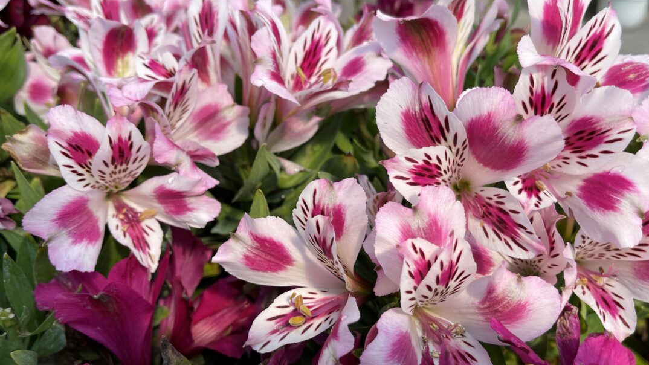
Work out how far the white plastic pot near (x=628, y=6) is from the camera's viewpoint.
Roughly 194.7 centimetres from the viewpoint.
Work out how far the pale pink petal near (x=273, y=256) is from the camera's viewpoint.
Roughly 27.5 centimetres from the viewpoint.
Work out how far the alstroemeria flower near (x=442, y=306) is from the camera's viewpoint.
Roughly 26.6 centimetres from the viewpoint.
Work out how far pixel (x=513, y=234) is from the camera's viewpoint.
Roughly 26.4 centimetres from the viewpoint.
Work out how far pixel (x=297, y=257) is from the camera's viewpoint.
Roughly 27.8 centimetres from the viewpoint.
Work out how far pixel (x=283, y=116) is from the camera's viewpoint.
Roughly 34.8 centimetres from the viewpoint.
